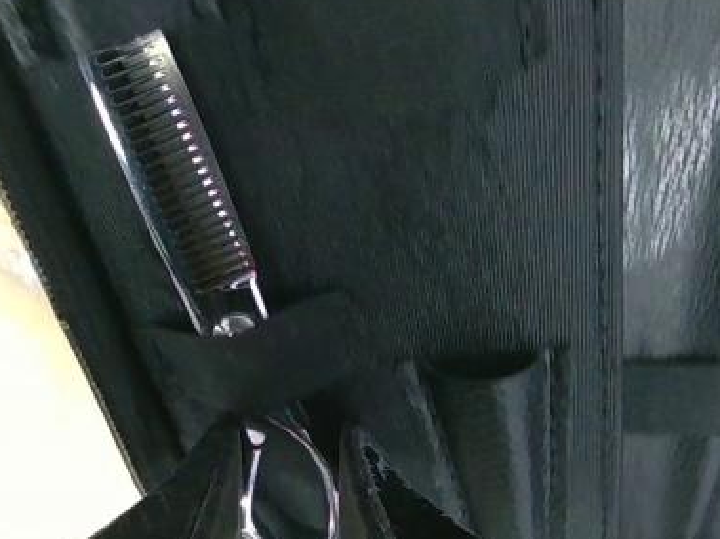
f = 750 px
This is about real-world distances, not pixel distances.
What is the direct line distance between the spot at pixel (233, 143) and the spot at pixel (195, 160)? Approx. 6 mm
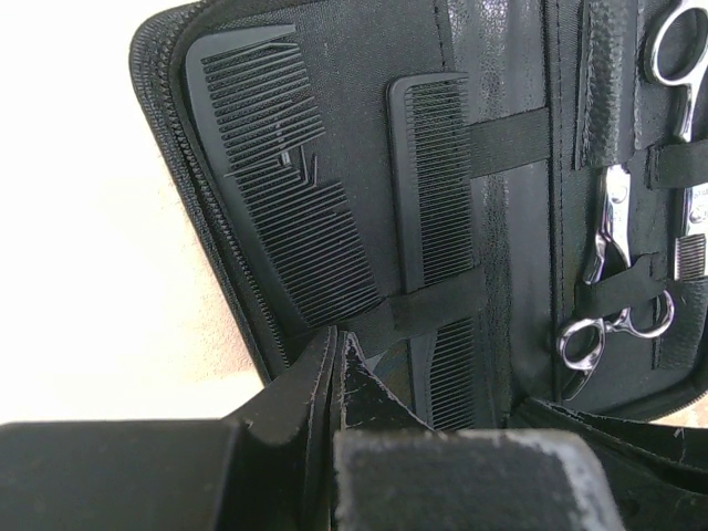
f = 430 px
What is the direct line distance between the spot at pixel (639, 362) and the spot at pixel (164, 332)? Approx. 215 mm
